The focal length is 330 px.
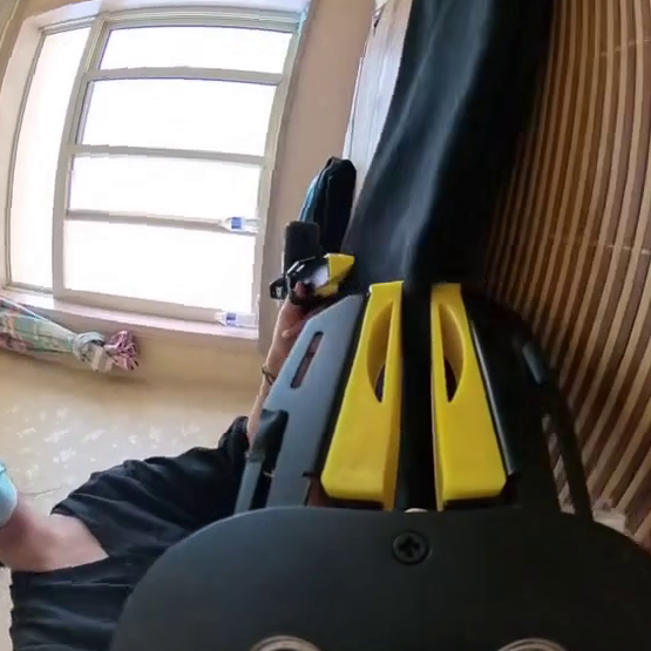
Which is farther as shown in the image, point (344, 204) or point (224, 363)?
point (224, 363)

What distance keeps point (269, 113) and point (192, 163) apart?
531mm

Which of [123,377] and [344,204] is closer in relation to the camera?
[344,204]

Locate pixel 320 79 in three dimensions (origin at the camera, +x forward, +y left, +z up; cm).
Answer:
(140.0, 9.1, 124.4)

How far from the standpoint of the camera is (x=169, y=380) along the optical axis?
1.956m

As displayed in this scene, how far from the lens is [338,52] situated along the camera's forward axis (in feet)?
4.399

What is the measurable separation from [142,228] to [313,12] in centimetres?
156.1

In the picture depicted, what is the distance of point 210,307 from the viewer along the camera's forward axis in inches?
77.79

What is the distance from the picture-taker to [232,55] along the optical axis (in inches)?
61.83

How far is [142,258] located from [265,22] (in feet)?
5.302

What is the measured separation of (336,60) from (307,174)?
63.2 centimetres

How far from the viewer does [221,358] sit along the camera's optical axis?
6.356 feet

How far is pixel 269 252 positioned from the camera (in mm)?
1741

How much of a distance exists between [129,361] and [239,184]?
1.188 meters

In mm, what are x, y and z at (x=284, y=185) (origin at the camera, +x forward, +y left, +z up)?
(1609, 235, 708)

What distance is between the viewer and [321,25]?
128.8 centimetres

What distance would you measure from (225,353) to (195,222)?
0.779 m

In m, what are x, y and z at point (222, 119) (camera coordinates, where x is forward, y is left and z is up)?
(1.678, 0.668, 1.170)

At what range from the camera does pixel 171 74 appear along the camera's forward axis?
156.9 cm

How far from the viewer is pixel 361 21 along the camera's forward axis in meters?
1.265
